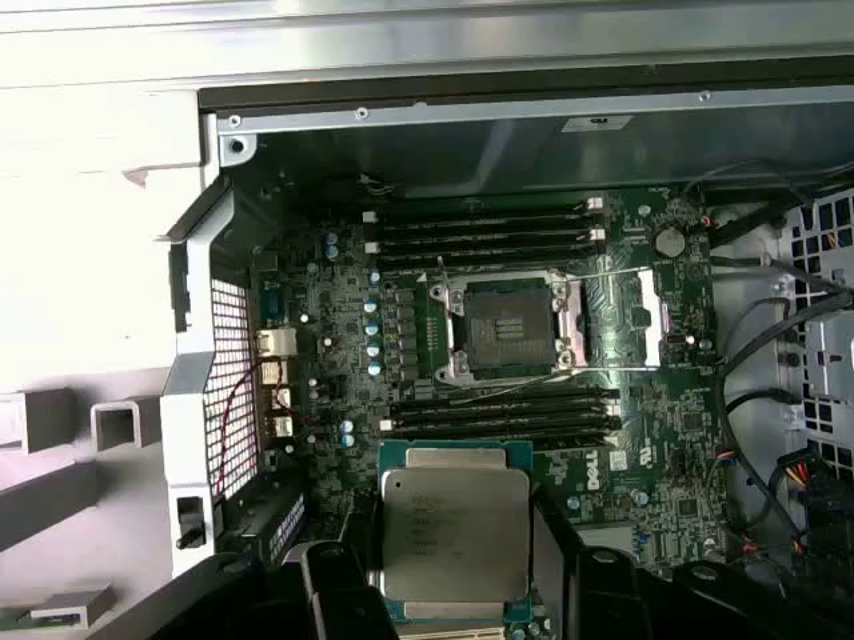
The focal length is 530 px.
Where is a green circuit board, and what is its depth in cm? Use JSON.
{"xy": [630, 487], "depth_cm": 35.4}
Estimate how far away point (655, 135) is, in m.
0.265
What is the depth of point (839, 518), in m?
0.286
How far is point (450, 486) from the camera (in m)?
0.146
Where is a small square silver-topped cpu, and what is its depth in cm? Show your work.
Location: (458, 523)
Opposite edges: (454, 602), (456, 469)
Span in pixels = sqrt((456 - 454)^2 + (602 - 469)^2) = 133 px
Physical span: about 3.7 cm
Depth = focal length * physical span / span in pixels = 530 * 3.7 / 133 = 14.7 cm
